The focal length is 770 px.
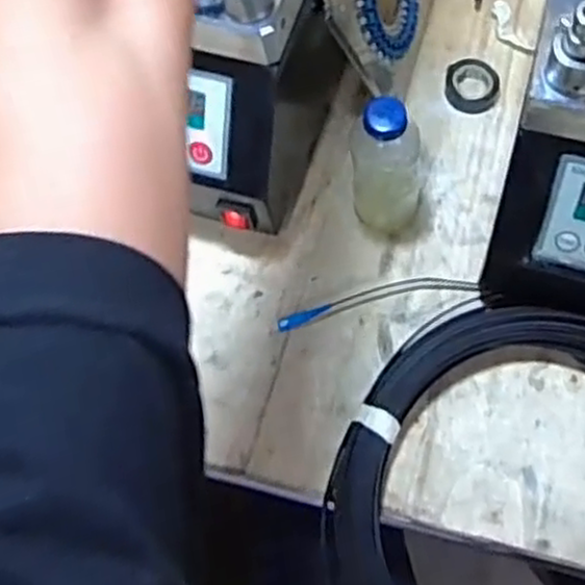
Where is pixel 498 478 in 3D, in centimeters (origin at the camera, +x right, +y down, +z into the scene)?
(16.3, 14.2, 62.9)

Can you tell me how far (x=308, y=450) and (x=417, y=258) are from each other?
184mm

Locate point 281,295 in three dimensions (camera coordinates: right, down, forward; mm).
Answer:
(-8, -1, 693)

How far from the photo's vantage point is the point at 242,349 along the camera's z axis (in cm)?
68.5

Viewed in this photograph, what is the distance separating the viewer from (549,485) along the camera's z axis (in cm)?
62.4

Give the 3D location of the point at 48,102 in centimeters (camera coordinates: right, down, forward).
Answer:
(-5.8, -4.6, 18.9)

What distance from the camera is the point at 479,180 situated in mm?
702

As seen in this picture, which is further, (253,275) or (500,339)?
(253,275)

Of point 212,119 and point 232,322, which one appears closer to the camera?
point 212,119

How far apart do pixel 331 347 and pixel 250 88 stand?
0.772 feet

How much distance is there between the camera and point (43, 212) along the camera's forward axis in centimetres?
18.0

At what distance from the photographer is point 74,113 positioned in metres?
0.19

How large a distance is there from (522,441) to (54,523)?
1.737 ft

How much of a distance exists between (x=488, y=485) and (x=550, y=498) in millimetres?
48

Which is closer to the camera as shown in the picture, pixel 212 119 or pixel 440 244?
pixel 212 119

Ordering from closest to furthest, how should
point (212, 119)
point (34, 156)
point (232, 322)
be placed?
1. point (34, 156)
2. point (212, 119)
3. point (232, 322)

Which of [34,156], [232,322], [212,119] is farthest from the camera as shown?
[232,322]

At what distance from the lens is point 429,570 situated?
4.405 feet

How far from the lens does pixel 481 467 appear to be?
63.3cm

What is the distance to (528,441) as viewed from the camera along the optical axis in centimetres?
63.5

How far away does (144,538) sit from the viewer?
17.3cm

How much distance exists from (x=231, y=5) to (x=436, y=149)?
0.955ft

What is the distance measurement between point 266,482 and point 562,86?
38.5cm
